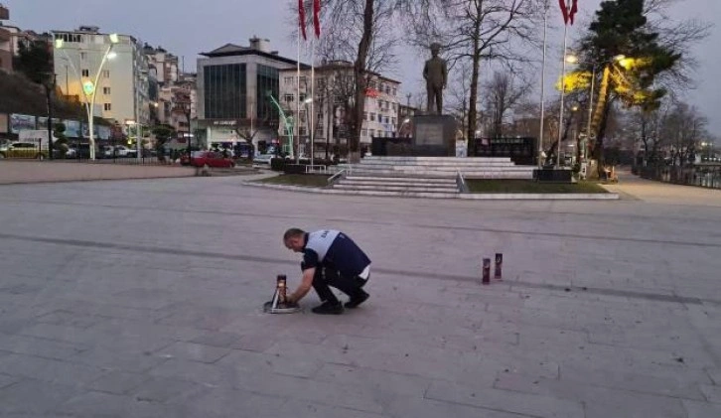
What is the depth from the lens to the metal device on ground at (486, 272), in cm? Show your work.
Opposite edges: (486, 257), (485, 284)
Real size across the line of sight ~ 36.4 cm
Apparent size = sqrt((486 - 485)**2 + (284 - 257)**2) = 27 px
Focal length ~ 560 px
Depth = focal length * real size / apparent size = 560 * 36.4 / 27 = 755.0 cm
